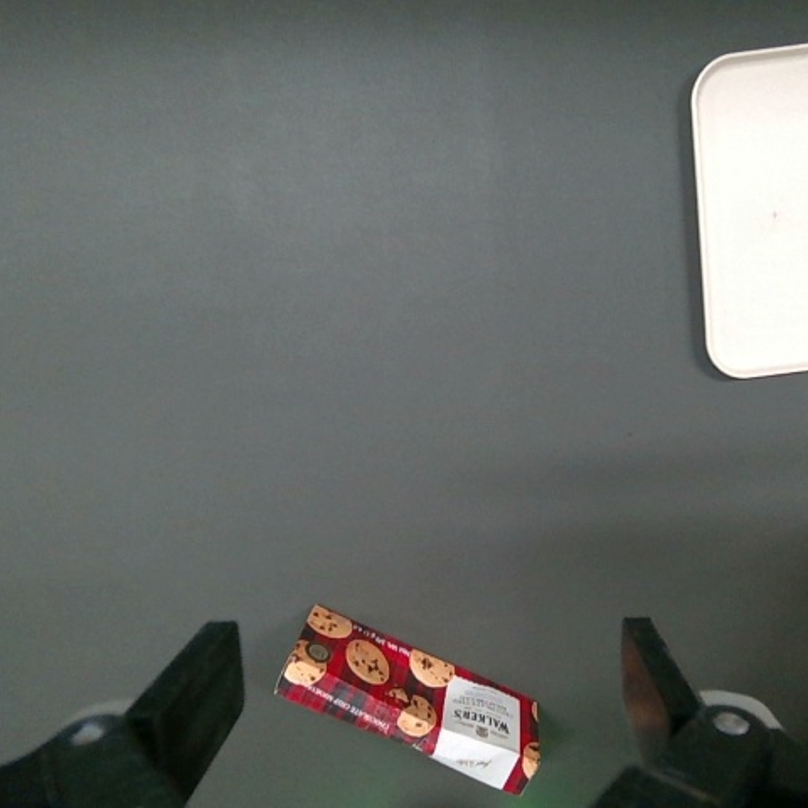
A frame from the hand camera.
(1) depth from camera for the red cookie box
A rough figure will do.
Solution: The camera is 561 mm from the red cookie box.
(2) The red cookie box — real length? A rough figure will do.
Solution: It comes to about 233 mm.
